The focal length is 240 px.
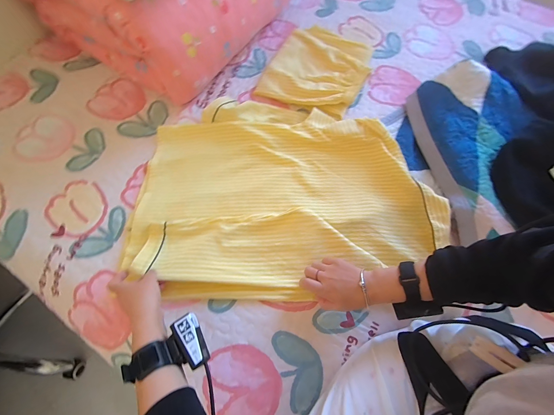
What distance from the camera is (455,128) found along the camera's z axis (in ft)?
1.680

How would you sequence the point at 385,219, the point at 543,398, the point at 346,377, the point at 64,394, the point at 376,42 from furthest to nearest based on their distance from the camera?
the point at 64,394 → the point at 376,42 → the point at 385,219 → the point at 346,377 → the point at 543,398

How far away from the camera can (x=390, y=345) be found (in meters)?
0.382

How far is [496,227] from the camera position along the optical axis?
1.515 feet

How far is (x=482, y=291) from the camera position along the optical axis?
0.322 meters

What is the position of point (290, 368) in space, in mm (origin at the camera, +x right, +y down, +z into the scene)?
(25, 289, 420)

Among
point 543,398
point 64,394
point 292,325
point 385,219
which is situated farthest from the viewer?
point 64,394

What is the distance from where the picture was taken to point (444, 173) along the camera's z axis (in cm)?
51.3

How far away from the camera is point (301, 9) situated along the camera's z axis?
748mm

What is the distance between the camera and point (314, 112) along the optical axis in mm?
584

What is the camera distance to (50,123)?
0.610 m

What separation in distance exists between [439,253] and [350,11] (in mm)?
786

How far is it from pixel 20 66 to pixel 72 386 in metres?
1.055

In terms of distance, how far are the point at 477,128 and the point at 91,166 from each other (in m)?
0.888

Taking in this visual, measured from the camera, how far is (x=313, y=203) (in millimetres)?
520

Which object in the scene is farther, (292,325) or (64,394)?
(64,394)

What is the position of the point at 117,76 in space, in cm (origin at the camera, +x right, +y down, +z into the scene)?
(-45.2, -37.2, 66.9)

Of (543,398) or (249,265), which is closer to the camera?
(543,398)

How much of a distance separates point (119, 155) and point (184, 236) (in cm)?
28.3

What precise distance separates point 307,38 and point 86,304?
83.9cm

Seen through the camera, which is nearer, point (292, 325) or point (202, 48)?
point (292, 325)

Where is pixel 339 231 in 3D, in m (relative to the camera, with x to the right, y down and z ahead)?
(0.131, 0.050, 0.492)

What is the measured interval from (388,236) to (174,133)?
0.541 m
